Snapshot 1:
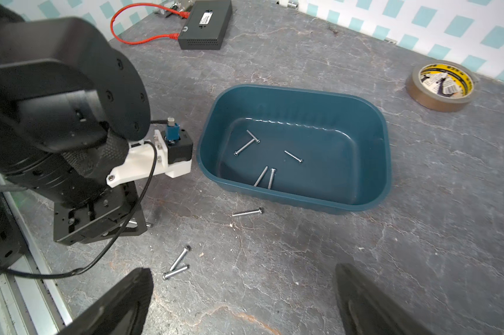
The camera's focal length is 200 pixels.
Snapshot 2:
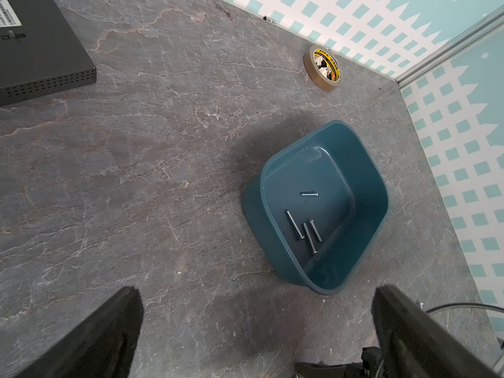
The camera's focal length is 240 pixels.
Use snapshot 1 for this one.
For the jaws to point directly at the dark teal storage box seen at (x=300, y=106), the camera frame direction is up.
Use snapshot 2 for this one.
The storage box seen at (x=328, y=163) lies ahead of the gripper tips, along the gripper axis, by 33.1 cm.
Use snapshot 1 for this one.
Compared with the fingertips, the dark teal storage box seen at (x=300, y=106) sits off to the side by 9.6 cm to the right.
